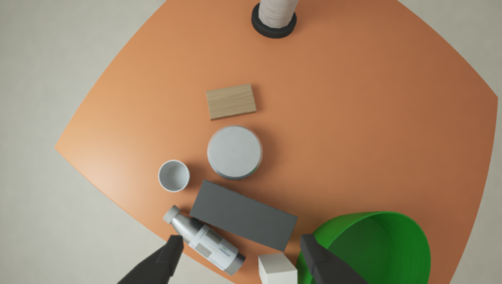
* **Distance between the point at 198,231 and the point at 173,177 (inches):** 4
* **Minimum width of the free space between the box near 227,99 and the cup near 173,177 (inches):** 3
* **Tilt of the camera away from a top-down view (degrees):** 11
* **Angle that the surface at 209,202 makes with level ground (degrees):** 0
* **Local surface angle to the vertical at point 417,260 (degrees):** 5
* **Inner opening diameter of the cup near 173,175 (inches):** 2
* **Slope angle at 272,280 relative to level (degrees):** 0
